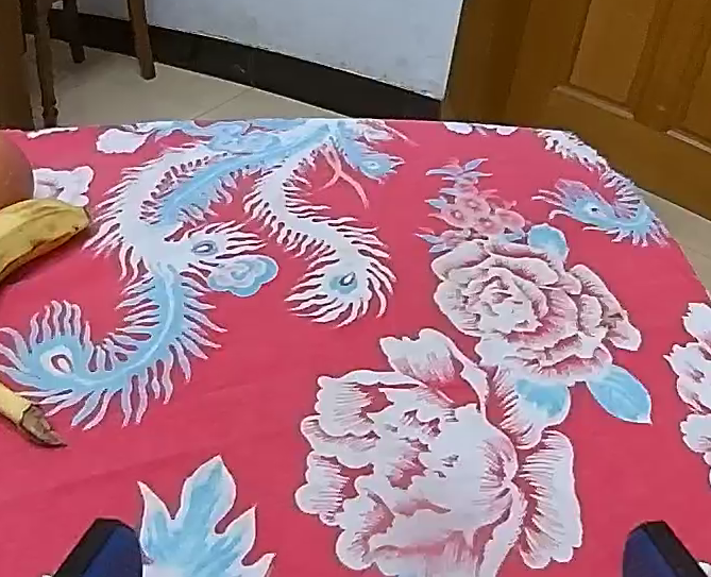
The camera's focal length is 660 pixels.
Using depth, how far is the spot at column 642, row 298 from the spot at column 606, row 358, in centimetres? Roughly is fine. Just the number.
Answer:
7
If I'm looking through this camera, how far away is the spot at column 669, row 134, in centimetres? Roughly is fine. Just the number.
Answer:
152
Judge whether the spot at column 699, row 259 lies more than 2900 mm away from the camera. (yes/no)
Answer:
No
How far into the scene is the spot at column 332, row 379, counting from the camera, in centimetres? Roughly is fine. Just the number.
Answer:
29
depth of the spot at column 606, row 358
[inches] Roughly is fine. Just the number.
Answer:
13
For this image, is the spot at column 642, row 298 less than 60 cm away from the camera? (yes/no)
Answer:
Yes
